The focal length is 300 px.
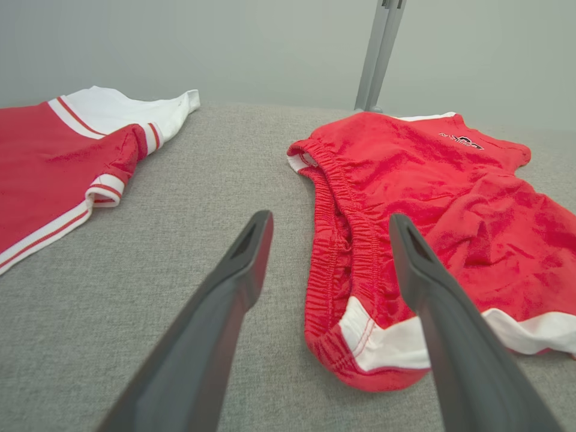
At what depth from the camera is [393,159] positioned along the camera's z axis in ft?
0.869

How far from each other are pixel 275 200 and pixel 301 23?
0.486m

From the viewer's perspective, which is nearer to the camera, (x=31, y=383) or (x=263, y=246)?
(x=263, y=246)

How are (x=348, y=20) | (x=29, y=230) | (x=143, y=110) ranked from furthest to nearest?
(x=348, y=20) > (x=143, y=110) > (x=29, y=230)

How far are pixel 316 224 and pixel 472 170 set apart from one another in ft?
0.604

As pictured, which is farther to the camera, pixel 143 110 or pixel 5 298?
pixel 143 110

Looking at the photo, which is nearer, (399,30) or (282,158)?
(282,158)

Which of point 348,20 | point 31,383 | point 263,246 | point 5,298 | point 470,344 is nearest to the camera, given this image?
point 470,344

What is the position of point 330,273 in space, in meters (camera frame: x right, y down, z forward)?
(0.026, 0.035, 0.181)

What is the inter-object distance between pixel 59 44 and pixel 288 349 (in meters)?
0.661

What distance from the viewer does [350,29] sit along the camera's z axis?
1.875 ft

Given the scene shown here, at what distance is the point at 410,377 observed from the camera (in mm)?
131

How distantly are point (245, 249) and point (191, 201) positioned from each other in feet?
0.498

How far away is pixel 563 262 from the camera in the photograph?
0.184 metres

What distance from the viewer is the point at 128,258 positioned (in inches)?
7.47

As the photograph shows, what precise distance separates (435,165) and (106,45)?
600mm

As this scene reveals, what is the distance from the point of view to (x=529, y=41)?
2.050 ft

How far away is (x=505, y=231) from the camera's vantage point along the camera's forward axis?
0.220m

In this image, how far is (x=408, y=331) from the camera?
135 mm

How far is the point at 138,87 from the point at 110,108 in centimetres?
33.9

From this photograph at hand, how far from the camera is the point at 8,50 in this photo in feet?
1.714

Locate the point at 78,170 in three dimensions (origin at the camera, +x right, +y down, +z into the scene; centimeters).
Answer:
(-15.5, -3.4, 23.0)

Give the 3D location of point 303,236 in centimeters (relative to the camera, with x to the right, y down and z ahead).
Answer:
(1.2, 1.5, 21.0)
